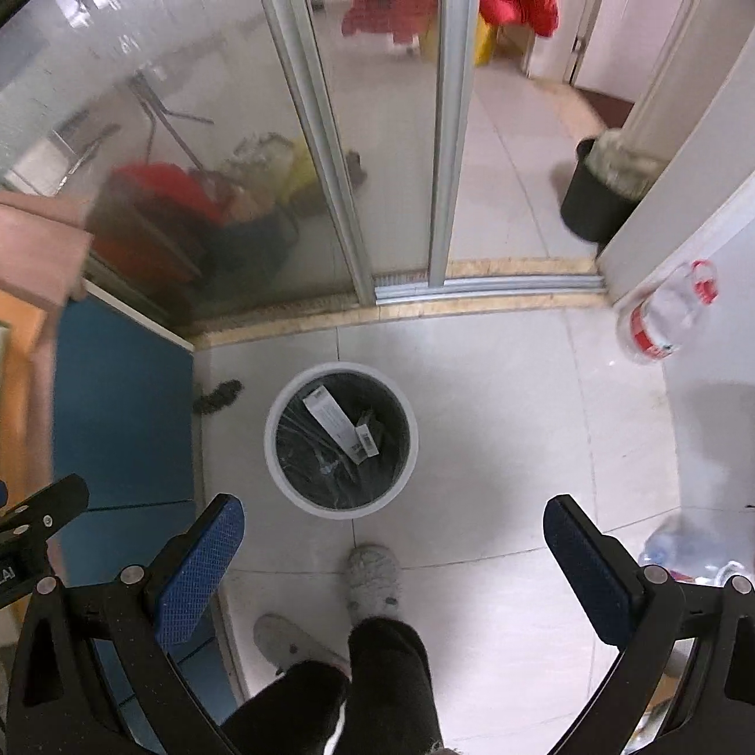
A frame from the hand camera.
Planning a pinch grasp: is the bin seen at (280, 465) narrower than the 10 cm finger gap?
No
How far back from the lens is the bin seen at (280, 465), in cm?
58.4
